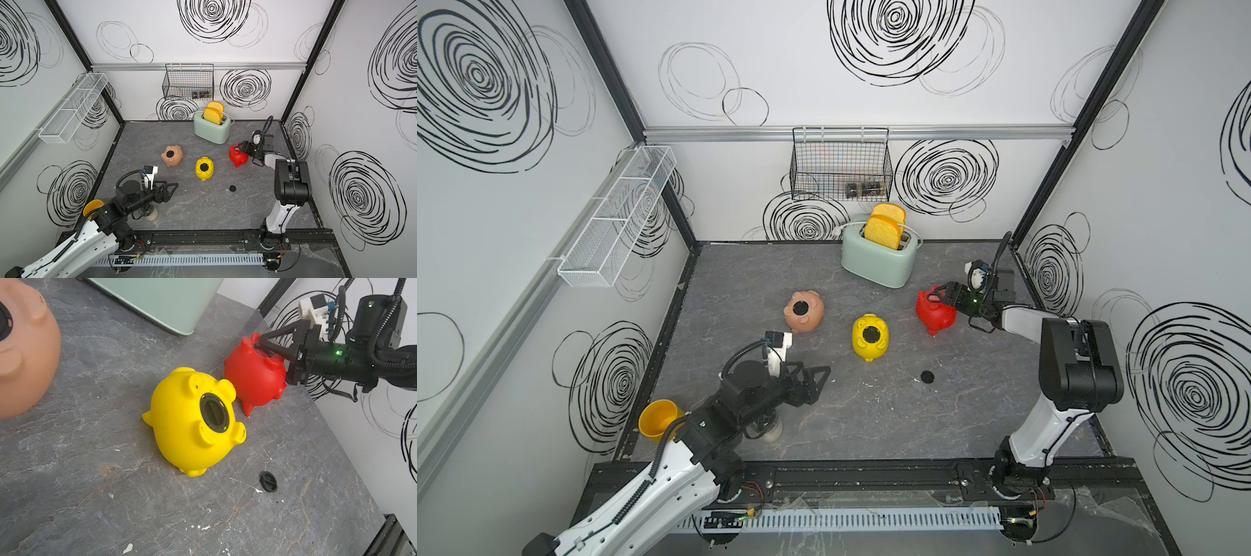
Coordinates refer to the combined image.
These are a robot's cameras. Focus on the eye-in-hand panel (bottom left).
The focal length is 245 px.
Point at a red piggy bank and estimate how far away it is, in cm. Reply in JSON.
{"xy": [256, 377], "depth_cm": 42.9}
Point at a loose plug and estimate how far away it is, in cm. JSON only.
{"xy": [268, 481], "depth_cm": 41.9}
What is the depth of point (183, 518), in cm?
29.8
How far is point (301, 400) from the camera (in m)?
0.679
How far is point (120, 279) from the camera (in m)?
0.374
